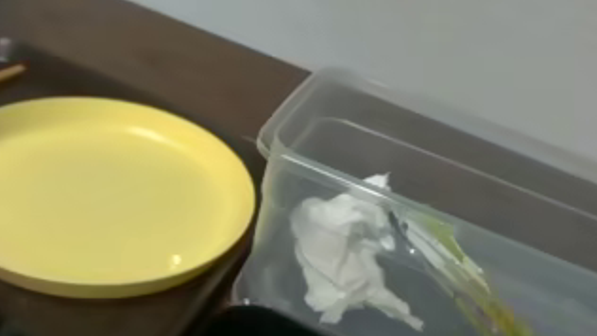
Q: In this picture, how far from the camera is point [78, 110], in centimetres? Reply in plain English.
A: Somewhere near 43.4cm.
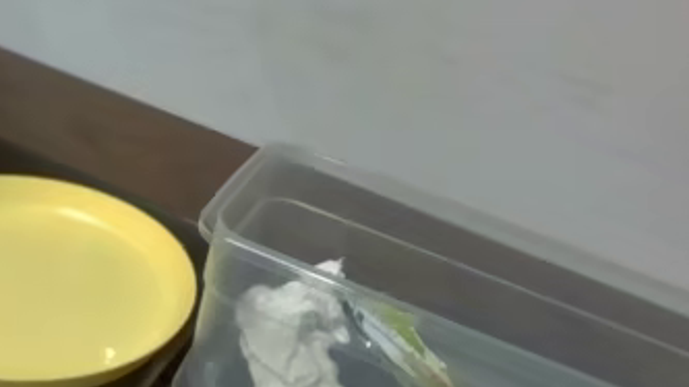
Q: In this picture, how far from the camera is point [158, 263], in centimetres? Reply in plain English.
A: Somewhere near 39.6cm.
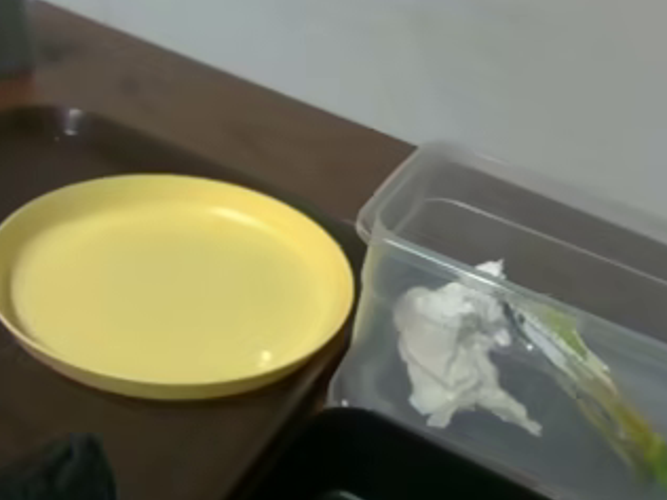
Q: In this picture, how far from the camera is point [226, 294], in centimetres? Reply in plain English.
A: Somewhere near 39.0cm.
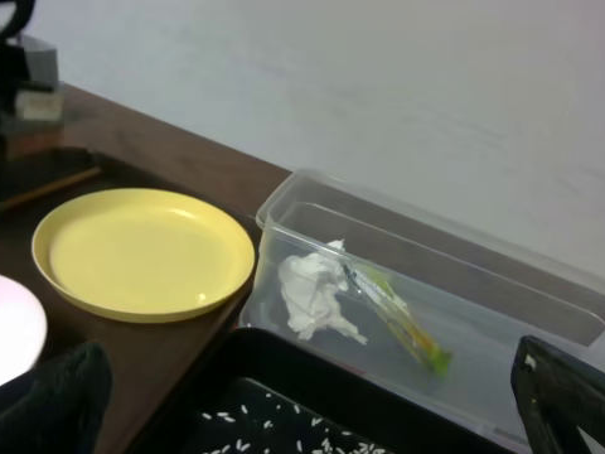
Q: In this picture, how far from the camera is point [145, 126], in centimetres? Reply in plain English.
A: Somewhere near 64.0cm.
